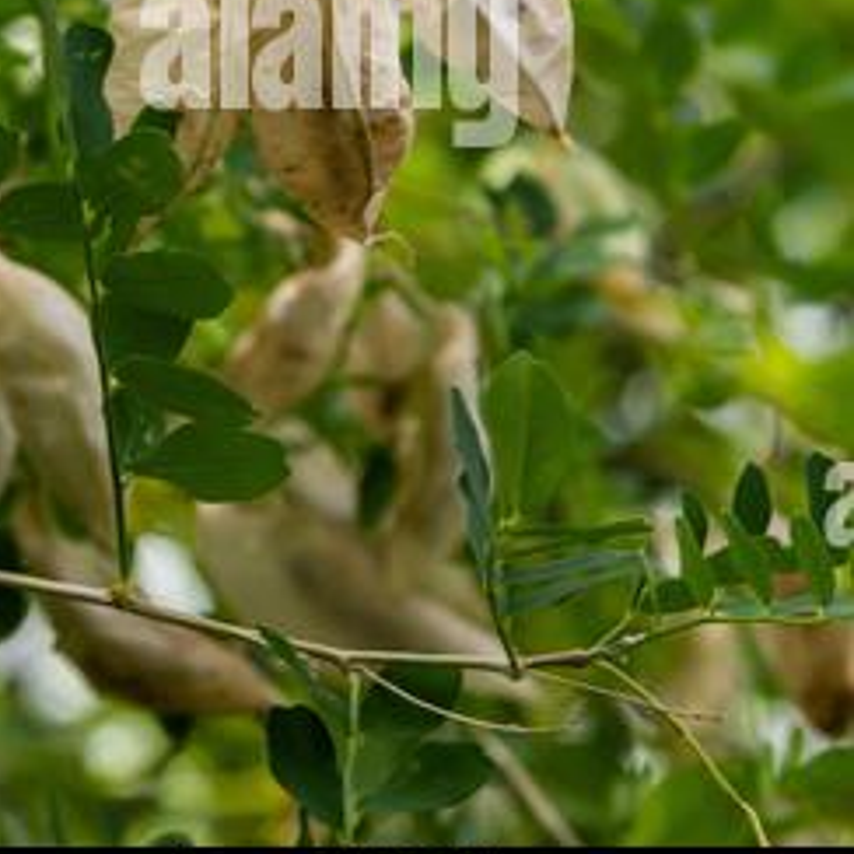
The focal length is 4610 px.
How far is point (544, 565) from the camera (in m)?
0.834
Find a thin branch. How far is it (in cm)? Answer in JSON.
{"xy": [694, 750], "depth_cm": 81.0}
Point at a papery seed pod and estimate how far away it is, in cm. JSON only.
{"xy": [330, 78], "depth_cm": 76.3}
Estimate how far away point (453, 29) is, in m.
0.778
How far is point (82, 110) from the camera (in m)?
0.810
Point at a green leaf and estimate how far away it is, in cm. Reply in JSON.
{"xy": [474, 484], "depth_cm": 82.6}
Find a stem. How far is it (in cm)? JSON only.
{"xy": [103, 393], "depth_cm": 82.7}
